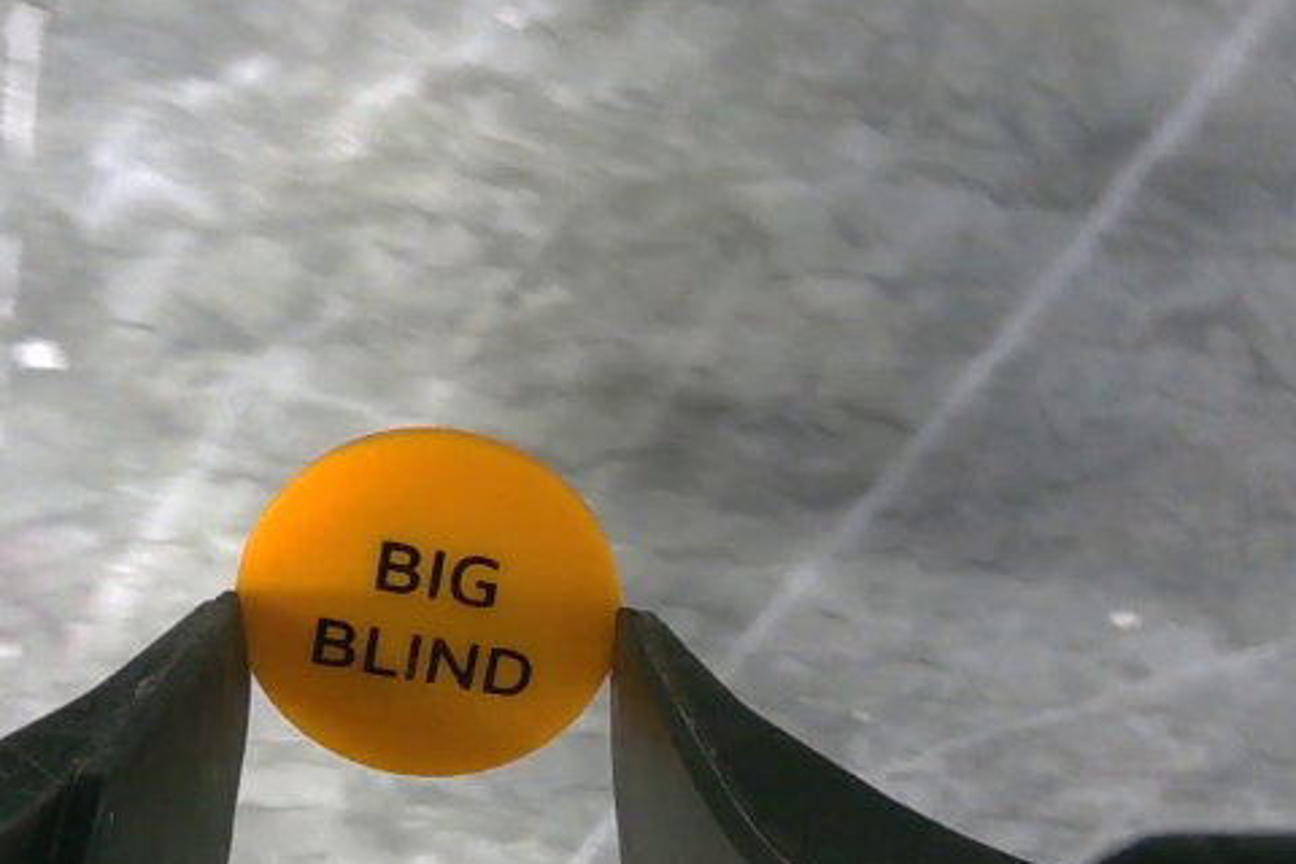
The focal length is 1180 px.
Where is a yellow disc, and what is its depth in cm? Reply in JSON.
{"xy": [425, 568], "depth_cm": 14.1}
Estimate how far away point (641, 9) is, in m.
0.192
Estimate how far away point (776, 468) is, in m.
0.207
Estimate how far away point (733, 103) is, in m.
0.193
